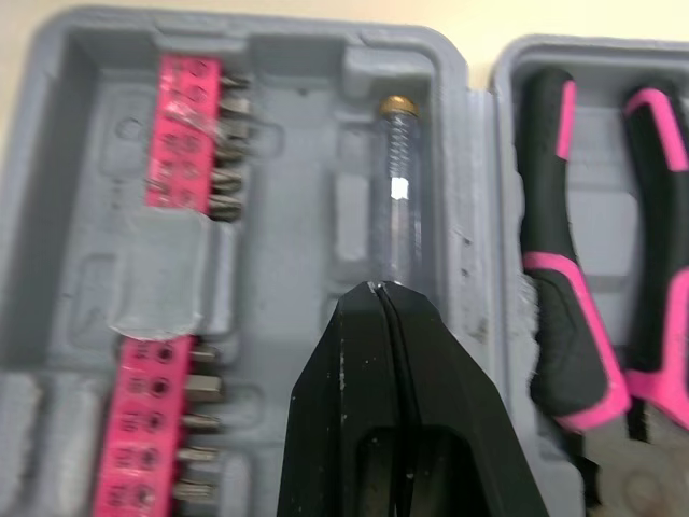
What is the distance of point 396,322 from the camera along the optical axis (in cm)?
8.0

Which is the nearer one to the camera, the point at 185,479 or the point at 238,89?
the point at 185,479

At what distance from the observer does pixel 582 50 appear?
4.68 inches

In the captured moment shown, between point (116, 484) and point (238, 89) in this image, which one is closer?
point (116, 484)

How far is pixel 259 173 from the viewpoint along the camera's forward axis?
0.123 metres

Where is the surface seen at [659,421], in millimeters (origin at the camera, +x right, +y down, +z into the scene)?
(76, 39, 101)

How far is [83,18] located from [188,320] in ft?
0.289

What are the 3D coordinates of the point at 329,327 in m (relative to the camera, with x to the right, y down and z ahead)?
(-0.003, 0.013, 0.081)

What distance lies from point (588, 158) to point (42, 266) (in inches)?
6.23

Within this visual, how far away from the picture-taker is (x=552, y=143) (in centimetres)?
11.3

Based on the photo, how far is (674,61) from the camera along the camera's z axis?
12.0 centimetres

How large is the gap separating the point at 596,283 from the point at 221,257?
10.4 centimetres

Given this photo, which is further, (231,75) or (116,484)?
(231,75)

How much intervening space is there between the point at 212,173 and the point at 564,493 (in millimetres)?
116

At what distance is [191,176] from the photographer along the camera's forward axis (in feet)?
0.355

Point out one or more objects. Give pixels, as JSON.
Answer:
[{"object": "clear tester", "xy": [397, 210]}]

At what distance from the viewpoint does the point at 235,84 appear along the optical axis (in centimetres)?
11.9

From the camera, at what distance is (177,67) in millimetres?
114
